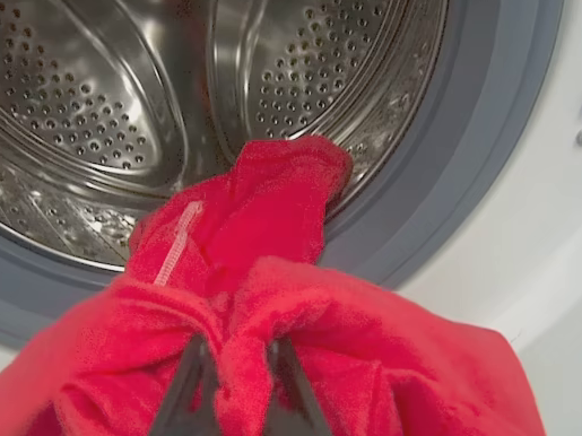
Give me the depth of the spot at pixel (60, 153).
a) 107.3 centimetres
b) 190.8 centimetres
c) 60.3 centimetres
c
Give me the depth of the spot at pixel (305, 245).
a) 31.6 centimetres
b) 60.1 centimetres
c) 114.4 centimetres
a
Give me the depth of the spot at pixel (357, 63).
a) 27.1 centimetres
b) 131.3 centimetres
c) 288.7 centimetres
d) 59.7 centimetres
d
